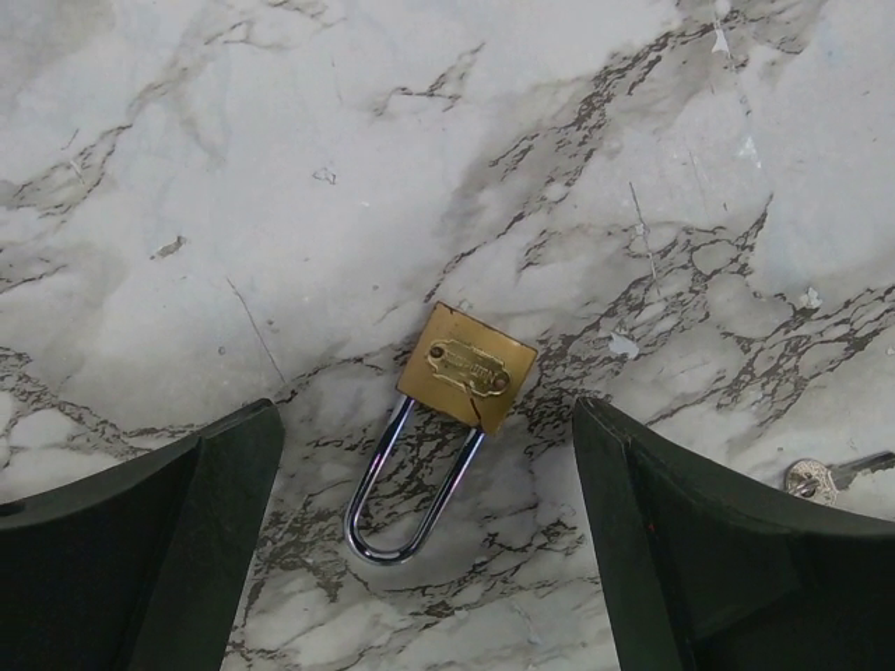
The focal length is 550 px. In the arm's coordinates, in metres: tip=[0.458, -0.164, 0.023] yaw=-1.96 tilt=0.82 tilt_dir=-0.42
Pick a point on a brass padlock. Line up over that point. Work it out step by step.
Brass padlock: at (467, 369)
Spot straight below the gripper: (426, 410)
Error right in the picture ≈ 0.011 m
Error up in the picture ≈ 0.012 m
Picture right, in the arm's axes = (cos(yaw), sin(yaw)) = (cos(-1.96), sin(-1.96)) = (-0.379, -0.925)
Picture up, in the arm's axes = (-sin(yaw), cos(yaw)) = (0.925, -0.379)
Move = error right × picture right + error up × picture up = 0.011 × (-0.379, -0.925) + 0.012 × (0.925, -0.379) = (0.007, -0.015) m
Goal = tip + move = (0.458, -0.164) + (0.007, -0.015) = (0.465, -0.179) m
Length of the move = √(0.007² + (-0.015)²) = 0.017 m
Lined up to begin with (within 0.02 m)? 0.017 < 0.02, so yes
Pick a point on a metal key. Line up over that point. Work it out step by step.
Metal key: at (813, 481)
Spot straight below the gripper: (426, 410)
Error right in the picture ≈ 0.113 m
Error up in the picture ≈ -0.024 m
Picture right, in the arm's axes = (cos(yaw), sin(yaw)) = (cos(-1.96), sin(-1.96)) = (-0.379, -0.925)
Picture up, in the arm's axes = (-sin(yaw), cos(yaw)) = (0.925, -0.379)
Move = error right × picture right + error up × picture up = 0.113 × (-0.379, -0.925) + (-0.024) × (0.925, -0.379) = (-0.065, -0.095) m
Goal = tip + move = (0.458, -0.164) + (-0.065, -0.095) = (0.393, -0.259) m
Length of the move = √((-0.065)² + (-0.095)²) = 0.115 m
Lined up to begin with (within 0.02 m)? 0.115 ≥ 0.02, so no
